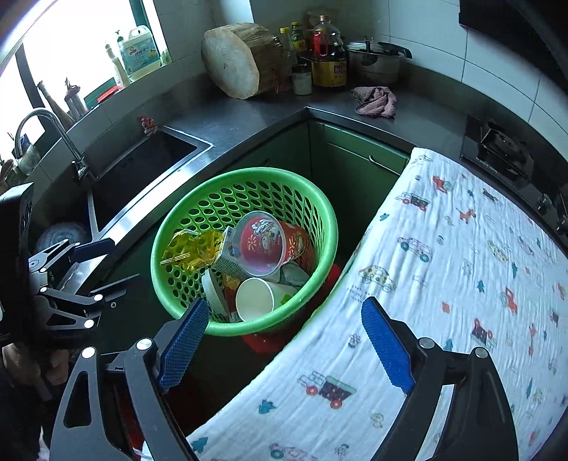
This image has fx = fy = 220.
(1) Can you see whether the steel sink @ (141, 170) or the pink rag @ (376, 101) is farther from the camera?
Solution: The steel sink, it's more distant.
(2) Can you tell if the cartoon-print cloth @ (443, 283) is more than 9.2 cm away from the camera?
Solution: Yes.
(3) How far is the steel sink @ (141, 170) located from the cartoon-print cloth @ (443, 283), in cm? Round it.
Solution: Roughly 89 cm in a straight line.
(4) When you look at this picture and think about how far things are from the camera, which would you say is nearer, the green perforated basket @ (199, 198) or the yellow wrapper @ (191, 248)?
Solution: The closer one is the yellow wrapper.
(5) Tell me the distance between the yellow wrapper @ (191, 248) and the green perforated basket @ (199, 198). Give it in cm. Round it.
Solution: I'd say 10 cm.
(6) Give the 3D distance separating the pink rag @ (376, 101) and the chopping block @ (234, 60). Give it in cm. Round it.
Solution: Best guess: 45 cm.
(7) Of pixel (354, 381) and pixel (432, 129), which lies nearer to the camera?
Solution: Pretty sure it's pixel (354, 381).
